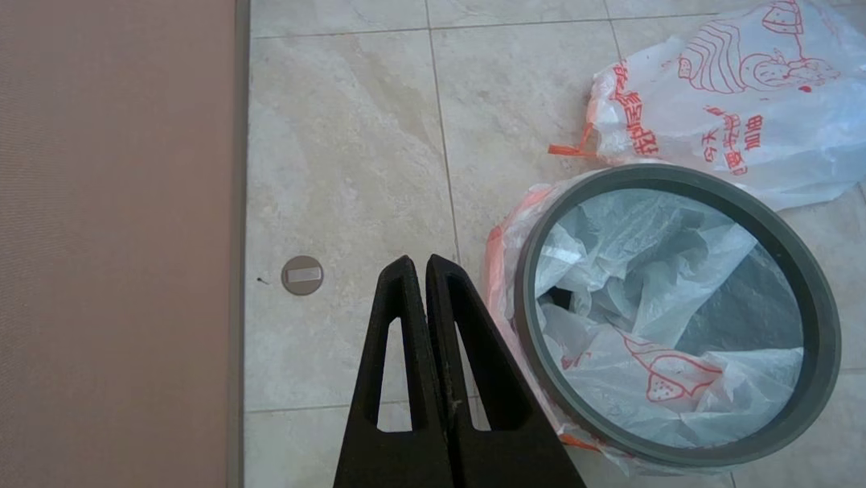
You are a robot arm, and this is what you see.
> What does the small round dark bin measure across? Report lengths in cm. No need to be exact.
26
> Distance of the trash bag at [748, 101] relative to the small round dark bin at [683, 182]? Report lengths in cm. No need to be exact.
40
> Which object, the trash bag at [748, 101] or the small round dark bin, has more distance to the camera?
trash bag
